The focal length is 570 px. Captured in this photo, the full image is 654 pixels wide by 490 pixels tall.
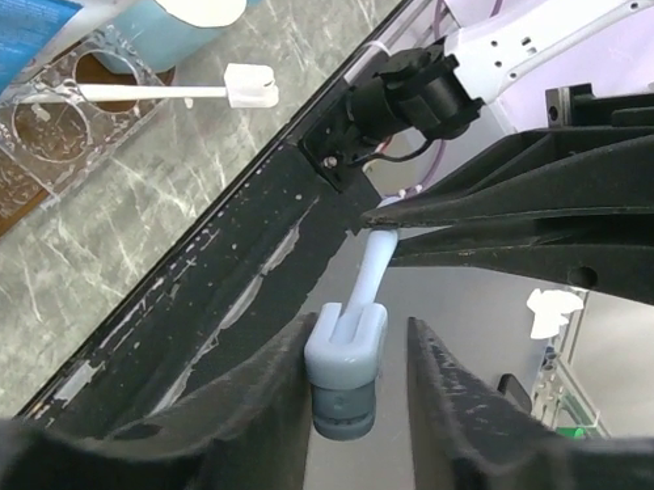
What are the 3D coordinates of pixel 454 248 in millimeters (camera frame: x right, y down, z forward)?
(45, 1, 198)

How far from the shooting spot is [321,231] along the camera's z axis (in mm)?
569

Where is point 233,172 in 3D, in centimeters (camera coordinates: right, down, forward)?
(-8.1, -6.5, 51.9)

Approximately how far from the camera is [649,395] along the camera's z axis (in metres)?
1.440

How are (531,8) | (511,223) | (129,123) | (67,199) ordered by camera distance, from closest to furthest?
(511,223)
(129,123)
(67,199)
(531,8)

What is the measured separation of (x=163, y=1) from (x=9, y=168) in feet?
0.459

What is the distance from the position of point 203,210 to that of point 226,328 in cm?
10.1

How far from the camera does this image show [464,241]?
0.647ft

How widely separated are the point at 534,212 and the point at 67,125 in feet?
0.854

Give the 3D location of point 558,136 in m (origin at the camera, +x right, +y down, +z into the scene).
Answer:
(0.083, -0.039, 0.196)

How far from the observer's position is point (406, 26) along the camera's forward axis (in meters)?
0.733

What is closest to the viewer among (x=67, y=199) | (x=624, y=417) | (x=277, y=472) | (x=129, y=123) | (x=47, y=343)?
(x=277, y=472)

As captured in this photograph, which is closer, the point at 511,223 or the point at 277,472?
the point at 277,472

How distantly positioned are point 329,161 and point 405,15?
11.20 inches

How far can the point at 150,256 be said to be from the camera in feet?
1.488

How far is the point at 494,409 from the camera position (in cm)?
8.2

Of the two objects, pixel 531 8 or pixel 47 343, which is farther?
pixel 531 8

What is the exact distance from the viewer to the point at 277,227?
0.537 meters

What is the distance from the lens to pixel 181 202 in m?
0.480

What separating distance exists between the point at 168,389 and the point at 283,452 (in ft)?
1.205

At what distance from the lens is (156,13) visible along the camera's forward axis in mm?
344

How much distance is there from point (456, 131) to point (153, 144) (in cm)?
27.8
